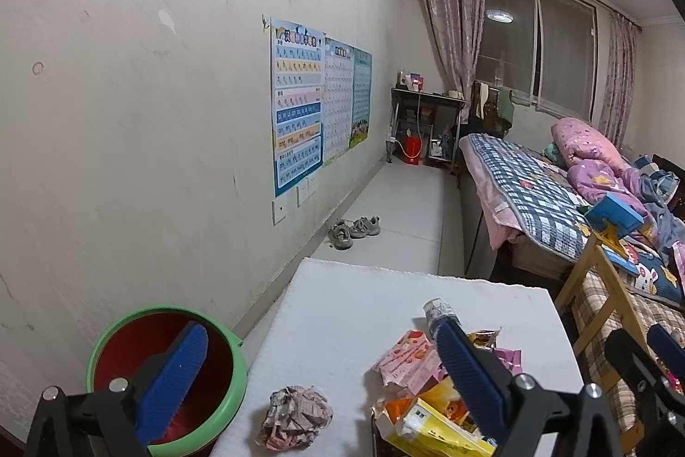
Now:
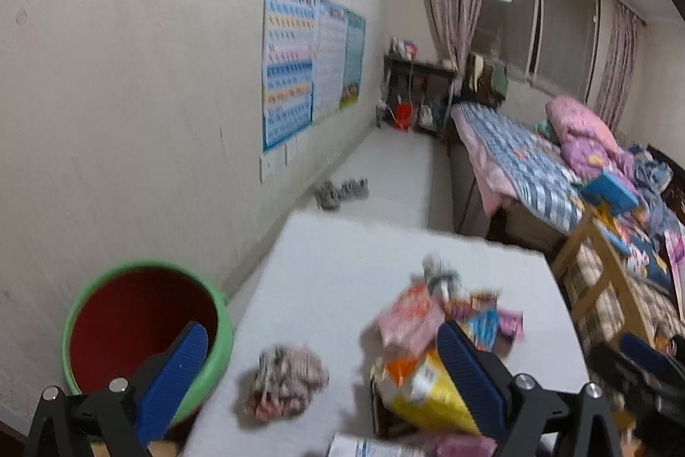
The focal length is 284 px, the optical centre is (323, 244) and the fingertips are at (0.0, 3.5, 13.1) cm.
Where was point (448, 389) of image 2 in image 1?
[437, 426]
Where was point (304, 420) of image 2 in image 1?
[309, 452]
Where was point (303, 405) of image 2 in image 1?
[309, 438]
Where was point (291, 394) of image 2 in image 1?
[298, 429]
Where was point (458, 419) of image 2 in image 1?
[447, 451]
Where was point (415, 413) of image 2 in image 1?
[410, 448]
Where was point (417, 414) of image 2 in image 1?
[411, 449]
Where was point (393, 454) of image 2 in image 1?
out of view
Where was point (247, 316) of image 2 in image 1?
[260, 358]
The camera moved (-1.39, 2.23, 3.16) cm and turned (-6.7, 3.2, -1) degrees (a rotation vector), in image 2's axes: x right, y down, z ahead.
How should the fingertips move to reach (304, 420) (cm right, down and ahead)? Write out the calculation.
Match in image 1: (309, 452)
Lens distortion: too large to triangulate
Depth ≈ 24.5 cm
Right of the camera ≈ -2.0 cm
Down from the camera ≈ 17.6 cm
Offset = (right, down, depth) - fingertips = (-2.0, 17.6, 24.5) - (0.0, 3.5, 13.1) = (-2.0, 14.1, 11.4) cm
Is that point where the fingertips would close? no
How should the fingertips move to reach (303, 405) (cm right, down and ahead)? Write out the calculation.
Match in image 1: (309, 438)
Lens distortion: too large to triangulate
Depth ≈ 24.3 cm
Right of the camera ≈ -1.9 cm
Down from the camera ≈ 15.6 cm
Offset = (right, down, depth) - fingertips = (-1.9, 15.6, 24.3) - (0.0, 3.5, 13.1) = (-1.9, 12.1, 11.2) cm
Is that point where the fingertips would close? no
